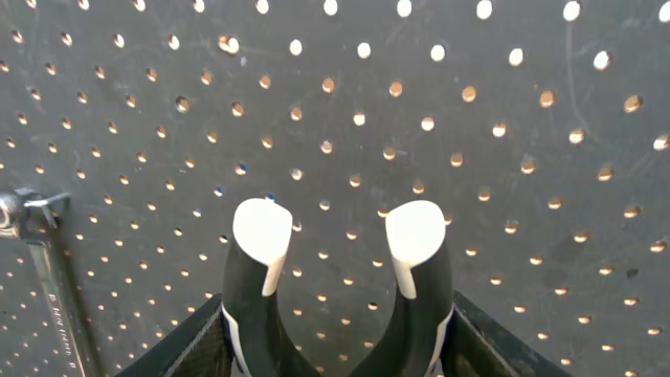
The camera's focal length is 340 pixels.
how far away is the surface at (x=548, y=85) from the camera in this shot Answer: 115 millimetres.
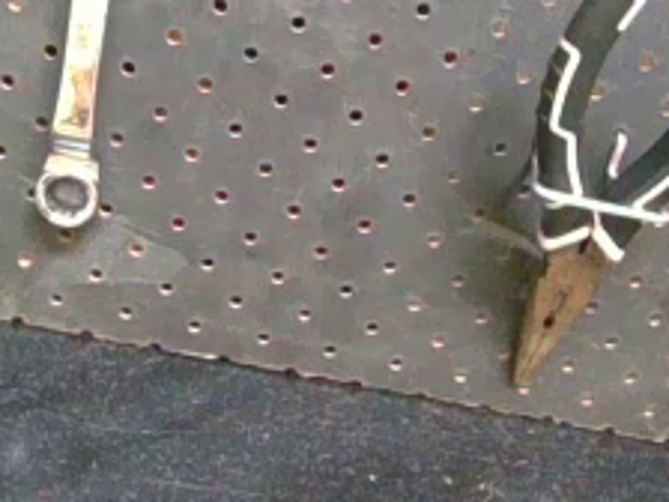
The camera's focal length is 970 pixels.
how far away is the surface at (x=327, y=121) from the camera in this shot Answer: 334 millimetres.
